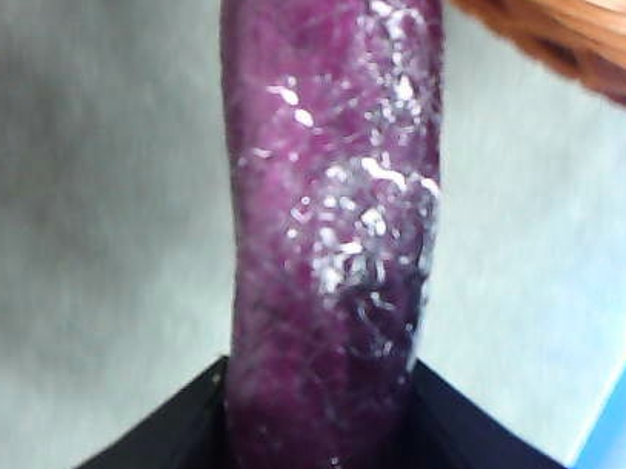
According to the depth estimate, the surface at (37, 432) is ten inches from the camera.
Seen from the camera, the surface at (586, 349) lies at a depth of eleven inches.
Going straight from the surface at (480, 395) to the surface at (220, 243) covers five inches.
